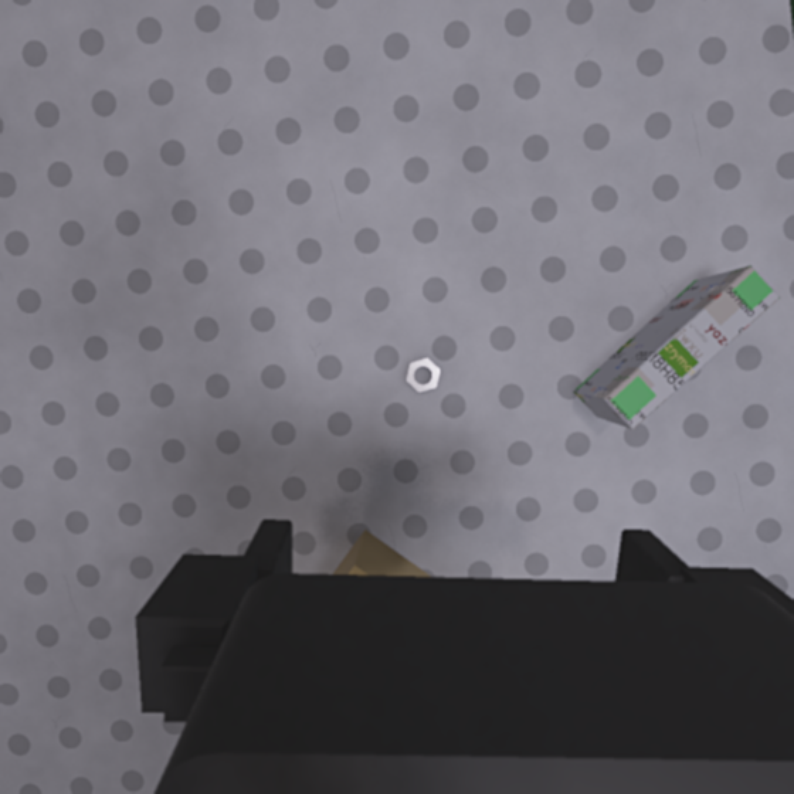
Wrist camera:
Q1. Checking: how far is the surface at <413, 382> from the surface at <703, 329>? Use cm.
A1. 16.5 centimeters

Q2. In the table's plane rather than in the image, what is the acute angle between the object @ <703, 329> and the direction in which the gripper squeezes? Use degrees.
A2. 46 degrees

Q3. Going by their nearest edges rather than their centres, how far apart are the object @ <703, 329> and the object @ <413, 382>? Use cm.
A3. 8.8 centimeters

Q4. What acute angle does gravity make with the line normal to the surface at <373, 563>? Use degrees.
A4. 90 degrees

